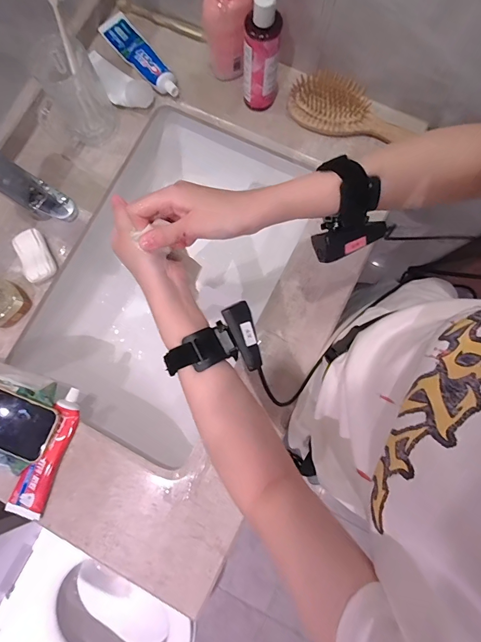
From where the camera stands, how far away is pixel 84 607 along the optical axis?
40.67 inches

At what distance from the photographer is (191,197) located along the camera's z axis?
31.1 centimetres

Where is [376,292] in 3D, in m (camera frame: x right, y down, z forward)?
(0.226, -0.049, 0.592)

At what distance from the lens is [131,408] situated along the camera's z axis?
2.003ft

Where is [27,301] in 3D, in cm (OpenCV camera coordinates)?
(-32.4, -3.0, 52.2)

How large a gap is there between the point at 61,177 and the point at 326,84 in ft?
1.472

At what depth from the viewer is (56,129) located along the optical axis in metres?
0.499

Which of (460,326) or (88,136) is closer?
(460,326)

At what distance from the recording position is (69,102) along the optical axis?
480mm

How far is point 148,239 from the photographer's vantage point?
32.4 cm

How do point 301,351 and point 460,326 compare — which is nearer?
point 460,326

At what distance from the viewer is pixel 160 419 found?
2.045ft

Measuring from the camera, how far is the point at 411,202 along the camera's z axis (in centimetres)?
32.5

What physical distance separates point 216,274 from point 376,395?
17.55 inches

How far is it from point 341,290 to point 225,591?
127.6cm

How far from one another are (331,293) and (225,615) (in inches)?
51.93

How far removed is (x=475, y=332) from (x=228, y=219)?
0.206 metres

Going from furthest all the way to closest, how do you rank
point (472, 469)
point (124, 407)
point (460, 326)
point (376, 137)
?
point (124, 407) → point (376, 137) → point (460, 326) → point (472, 469)

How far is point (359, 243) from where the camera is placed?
1.166ft

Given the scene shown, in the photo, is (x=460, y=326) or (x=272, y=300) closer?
(x=460, y=326)

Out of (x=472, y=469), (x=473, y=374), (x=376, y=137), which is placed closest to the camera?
(x=472, y=469)

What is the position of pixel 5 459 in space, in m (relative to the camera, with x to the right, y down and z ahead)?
(-0.312, 0.183, 0.464)

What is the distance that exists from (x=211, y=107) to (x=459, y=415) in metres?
0.576
